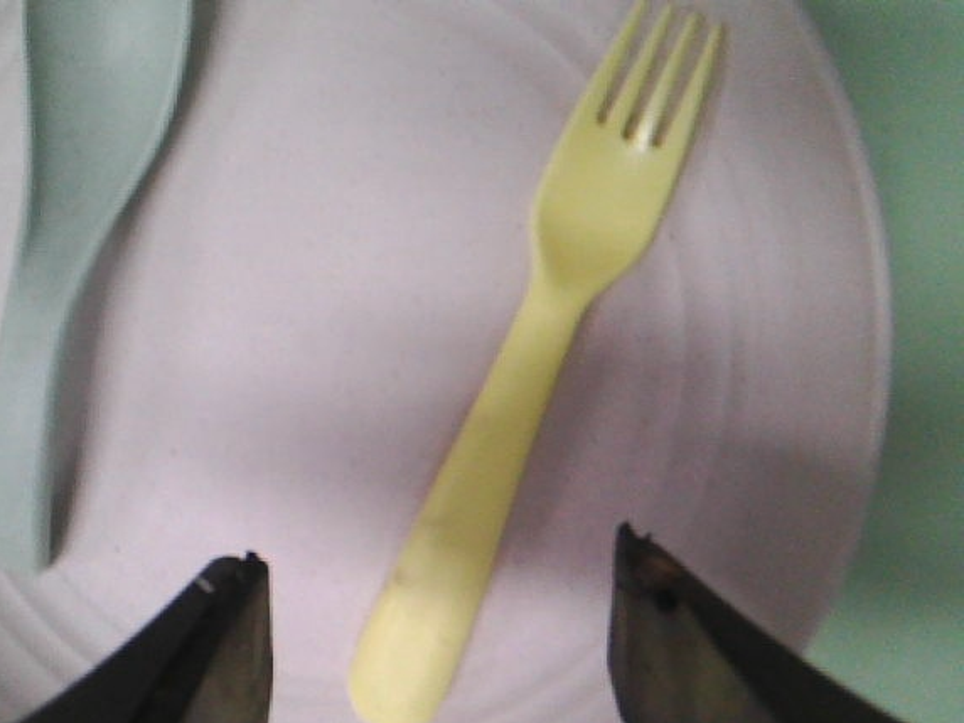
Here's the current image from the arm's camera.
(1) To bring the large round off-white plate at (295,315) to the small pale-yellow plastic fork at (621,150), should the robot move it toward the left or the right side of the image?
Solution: Right
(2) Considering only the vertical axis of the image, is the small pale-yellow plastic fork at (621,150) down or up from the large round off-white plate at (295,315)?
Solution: Up
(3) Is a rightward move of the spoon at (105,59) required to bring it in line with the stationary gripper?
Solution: Yes
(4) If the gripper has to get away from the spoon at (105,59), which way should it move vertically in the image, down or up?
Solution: Down
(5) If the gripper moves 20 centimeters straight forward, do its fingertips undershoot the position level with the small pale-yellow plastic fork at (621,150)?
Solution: No
